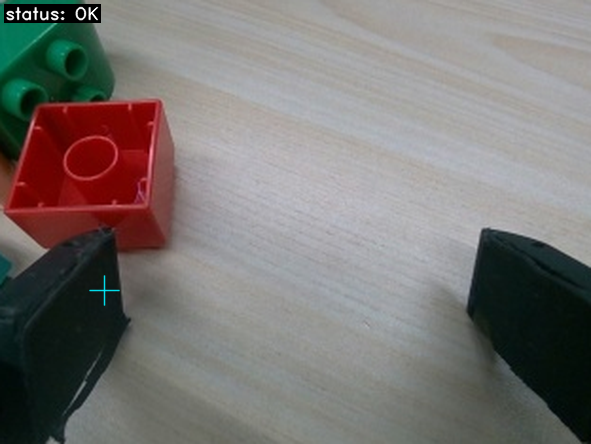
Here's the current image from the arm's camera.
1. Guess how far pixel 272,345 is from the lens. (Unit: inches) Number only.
3.9
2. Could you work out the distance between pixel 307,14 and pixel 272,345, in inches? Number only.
4.9
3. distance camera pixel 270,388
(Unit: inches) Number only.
3.7
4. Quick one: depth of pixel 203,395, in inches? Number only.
3.6
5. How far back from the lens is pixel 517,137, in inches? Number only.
5.3
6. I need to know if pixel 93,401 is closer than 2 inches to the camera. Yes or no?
No
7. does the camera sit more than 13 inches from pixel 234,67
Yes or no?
No
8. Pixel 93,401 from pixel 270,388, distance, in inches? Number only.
1.6
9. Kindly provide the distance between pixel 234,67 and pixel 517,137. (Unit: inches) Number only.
3.7
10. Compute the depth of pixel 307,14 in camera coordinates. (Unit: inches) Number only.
6.2
